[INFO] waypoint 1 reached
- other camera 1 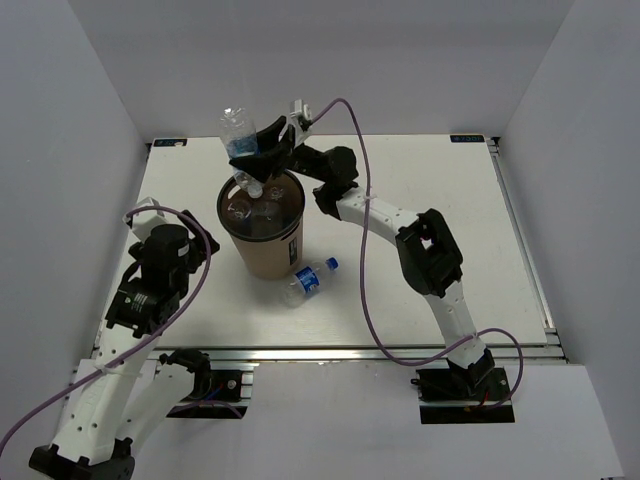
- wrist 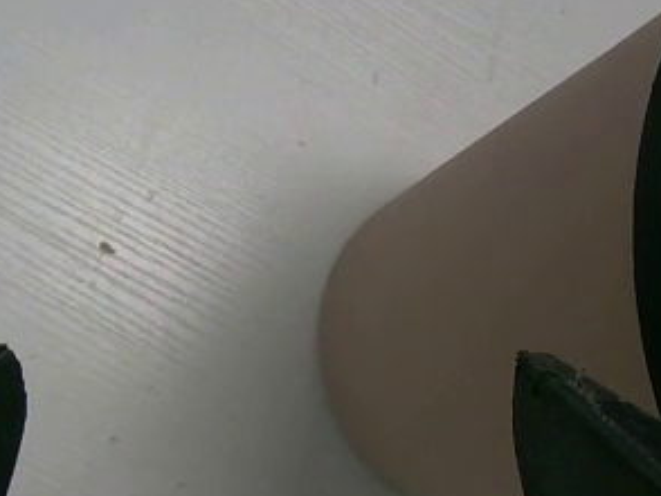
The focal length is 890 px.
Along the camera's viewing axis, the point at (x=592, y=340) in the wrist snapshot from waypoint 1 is 0.210m out.
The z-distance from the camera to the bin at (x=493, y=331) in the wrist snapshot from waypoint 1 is 0.258m.
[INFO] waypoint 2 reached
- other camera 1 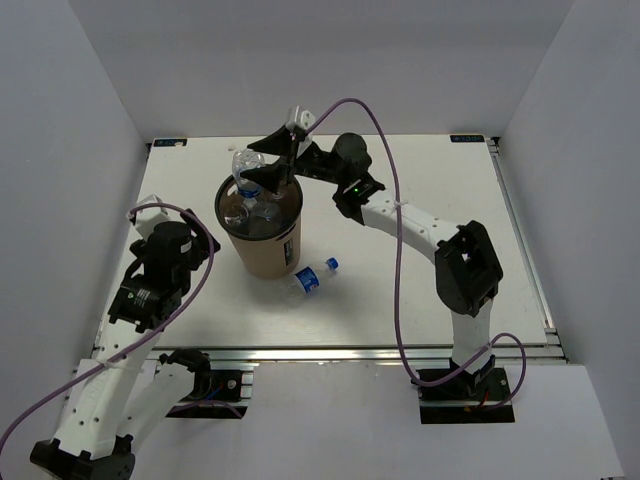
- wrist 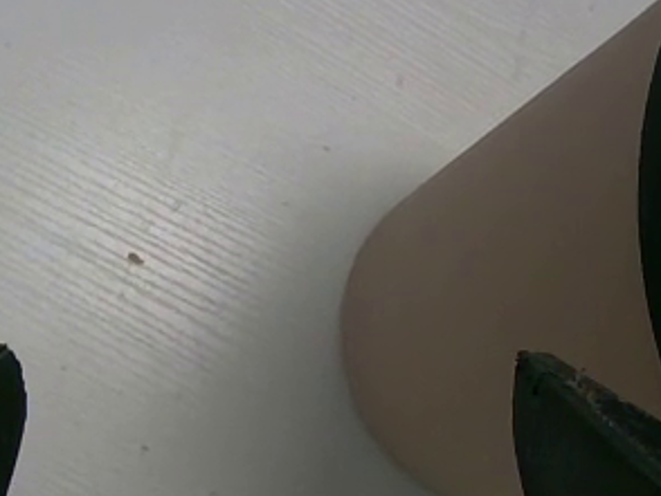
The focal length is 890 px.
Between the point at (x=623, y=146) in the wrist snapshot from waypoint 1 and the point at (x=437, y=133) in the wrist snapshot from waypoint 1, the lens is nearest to the point at (x=623, y=146) in the wrist snapshot from waypoint 1.
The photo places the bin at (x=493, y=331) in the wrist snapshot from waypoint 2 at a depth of 0.261m.
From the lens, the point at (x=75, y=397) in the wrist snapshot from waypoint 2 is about 0.355m away.
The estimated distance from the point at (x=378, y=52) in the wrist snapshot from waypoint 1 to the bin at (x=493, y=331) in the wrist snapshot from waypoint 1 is 0.211m.
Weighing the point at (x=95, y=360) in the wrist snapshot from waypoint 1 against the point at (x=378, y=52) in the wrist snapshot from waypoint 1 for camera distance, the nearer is the point at (x=95, y=360) in the wrist snapshot from waypoint 1.
